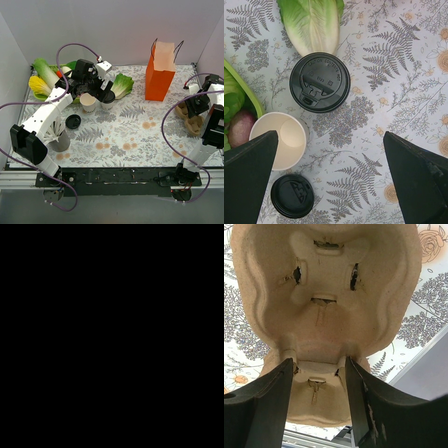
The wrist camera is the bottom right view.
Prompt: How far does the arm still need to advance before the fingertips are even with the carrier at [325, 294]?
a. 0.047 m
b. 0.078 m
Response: a. 0.047 m

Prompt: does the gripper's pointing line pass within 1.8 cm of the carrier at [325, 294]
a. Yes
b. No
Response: b. No

